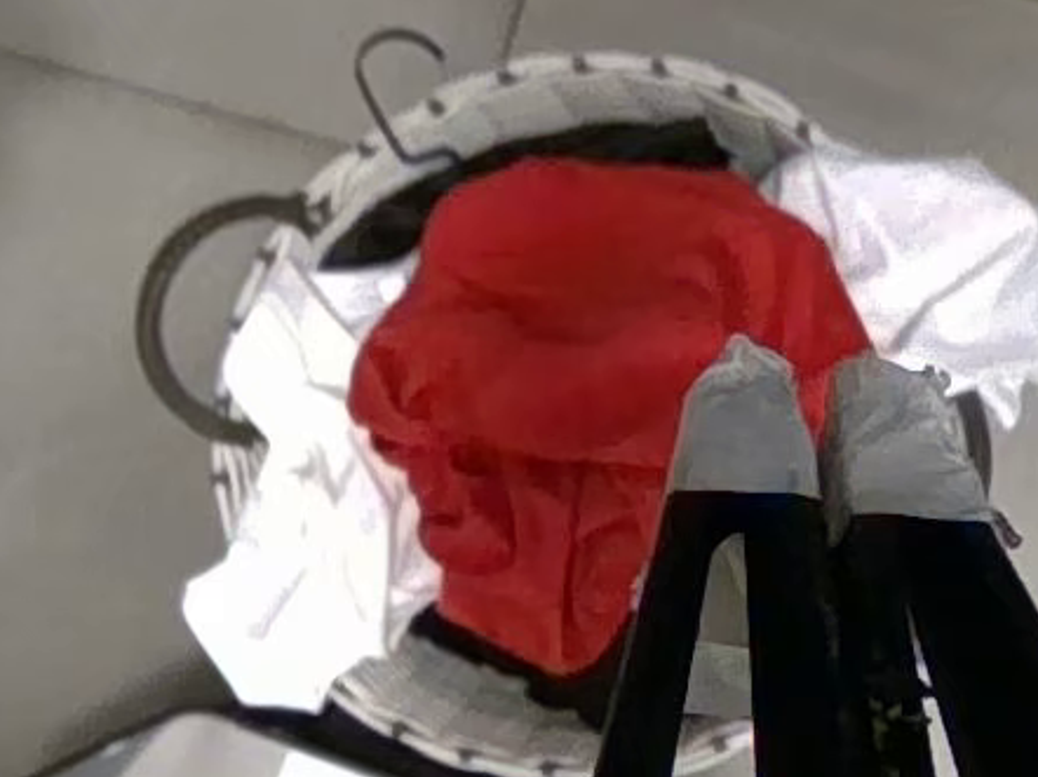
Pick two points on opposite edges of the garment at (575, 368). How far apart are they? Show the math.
True size ≈ 21.8 cm
Opposite edges: (423, 532), (747, 186)
Apparent size = √((747 - 423)² + (532 - 186)²) = 474 px
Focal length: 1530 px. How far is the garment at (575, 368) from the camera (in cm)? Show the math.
Distance = focal length × true size / apparent size = 1530 × 21.8 / 474 = 70.4 cm
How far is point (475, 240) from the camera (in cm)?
70.0
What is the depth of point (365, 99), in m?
1.097
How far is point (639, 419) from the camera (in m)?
0.652
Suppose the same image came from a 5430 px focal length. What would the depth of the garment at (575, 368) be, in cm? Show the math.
Distance = focal length × true size / apparent size = 5430 × 21.8 / 474 = 249.7 cm
